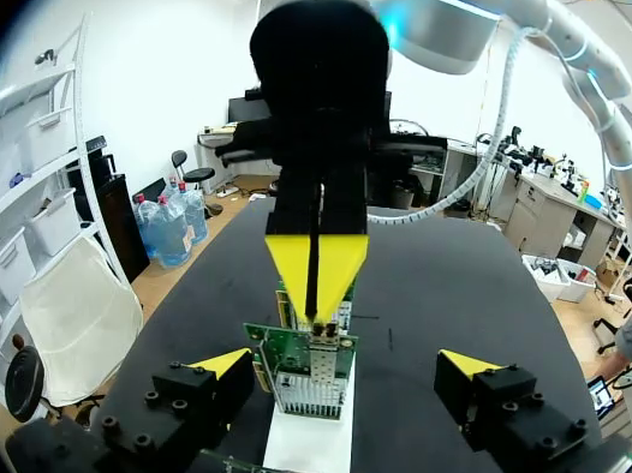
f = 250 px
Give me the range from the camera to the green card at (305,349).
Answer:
13.8 centimeters
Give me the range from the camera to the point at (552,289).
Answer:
117.0 centimeters
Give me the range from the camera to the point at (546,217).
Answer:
124.9 centimeters
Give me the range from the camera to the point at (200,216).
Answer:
183.7 centimeters
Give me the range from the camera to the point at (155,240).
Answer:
157.6 centimeters
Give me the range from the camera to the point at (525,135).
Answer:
202.0 centimeters
